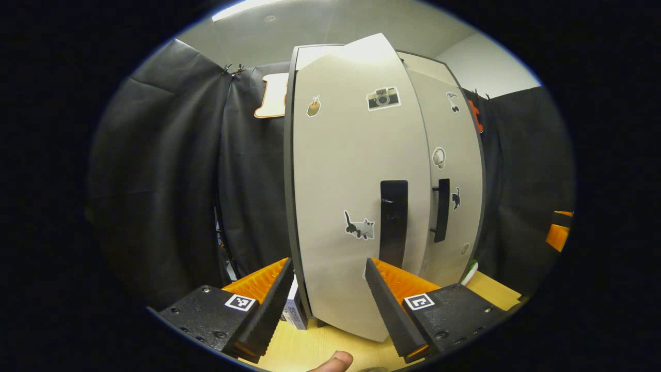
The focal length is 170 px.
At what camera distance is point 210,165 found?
556 millimetres

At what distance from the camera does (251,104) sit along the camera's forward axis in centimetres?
64.0

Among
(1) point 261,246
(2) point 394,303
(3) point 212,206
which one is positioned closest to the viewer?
(2) point 394,303

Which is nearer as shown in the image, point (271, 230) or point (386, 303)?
point (386, 303)

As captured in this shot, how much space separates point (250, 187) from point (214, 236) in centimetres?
30.6

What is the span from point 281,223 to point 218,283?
46.1cm

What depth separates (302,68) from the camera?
1.027ft

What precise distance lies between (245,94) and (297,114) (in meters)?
0.612

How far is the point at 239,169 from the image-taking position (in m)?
0.663

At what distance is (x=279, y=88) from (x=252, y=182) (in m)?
0.526

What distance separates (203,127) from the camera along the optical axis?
1.593ft

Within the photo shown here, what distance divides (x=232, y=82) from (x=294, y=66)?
0.623m

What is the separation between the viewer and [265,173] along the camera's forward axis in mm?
689

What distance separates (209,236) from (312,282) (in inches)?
19.57

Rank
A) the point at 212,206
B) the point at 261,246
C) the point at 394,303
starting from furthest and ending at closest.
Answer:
the point at 261,246 → the point at 212,206 → the point at 394,303

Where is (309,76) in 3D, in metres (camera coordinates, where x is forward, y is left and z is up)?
(0.297, 0.049, 0.298)

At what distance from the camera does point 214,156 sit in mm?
575

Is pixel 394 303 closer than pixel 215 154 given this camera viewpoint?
Yes

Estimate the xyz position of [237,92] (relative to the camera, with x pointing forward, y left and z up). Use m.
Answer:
(0.633, 0.495, 0.587)

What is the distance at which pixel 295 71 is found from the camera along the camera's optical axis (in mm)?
322

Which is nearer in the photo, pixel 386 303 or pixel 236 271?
pixel 386 303

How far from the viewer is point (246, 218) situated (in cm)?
68.3

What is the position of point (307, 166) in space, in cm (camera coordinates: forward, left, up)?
(30.6, 4.4, 4.8)
